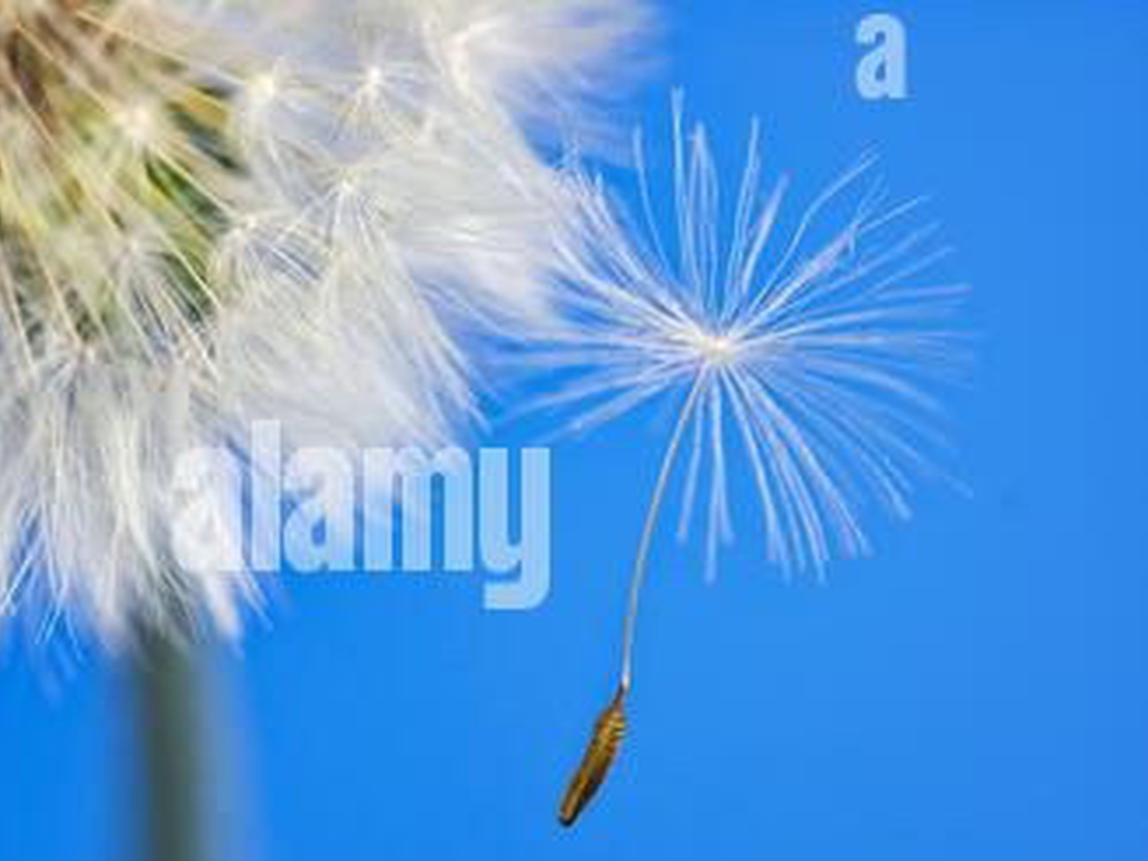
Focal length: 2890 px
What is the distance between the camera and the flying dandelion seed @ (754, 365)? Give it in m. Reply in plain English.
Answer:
0.068 m, roughly.
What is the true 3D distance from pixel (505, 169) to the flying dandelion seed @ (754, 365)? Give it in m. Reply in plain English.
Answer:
approx 0.007 m
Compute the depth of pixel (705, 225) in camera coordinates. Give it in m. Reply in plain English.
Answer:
Pixel (705, 225) sits about 0.068 m away.
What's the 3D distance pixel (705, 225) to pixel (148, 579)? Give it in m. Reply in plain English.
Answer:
0.016 m or so.
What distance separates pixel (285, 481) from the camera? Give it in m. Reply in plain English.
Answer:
Roughly 0.070 m.
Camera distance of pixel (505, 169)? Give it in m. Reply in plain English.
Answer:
It's about 0.068 m away.
